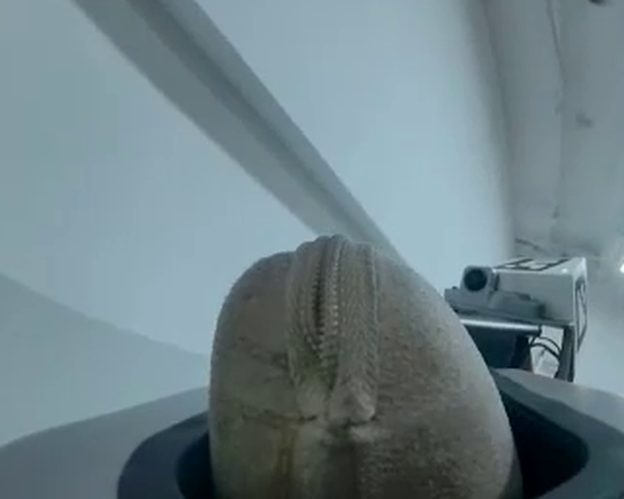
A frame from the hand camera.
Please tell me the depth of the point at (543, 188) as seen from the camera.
7.9 ft or so.
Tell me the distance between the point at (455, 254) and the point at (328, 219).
Just about 3.8 ft.
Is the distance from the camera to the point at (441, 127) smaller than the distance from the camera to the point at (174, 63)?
no
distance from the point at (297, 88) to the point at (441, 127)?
Just about 3.0 ft.
